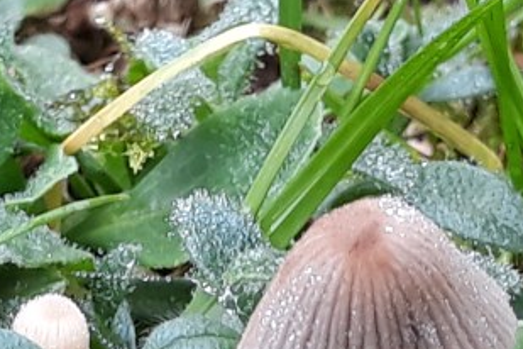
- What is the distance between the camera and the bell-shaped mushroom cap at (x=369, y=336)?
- 132 millimeters.
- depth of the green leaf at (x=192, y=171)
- 183 millimeters.
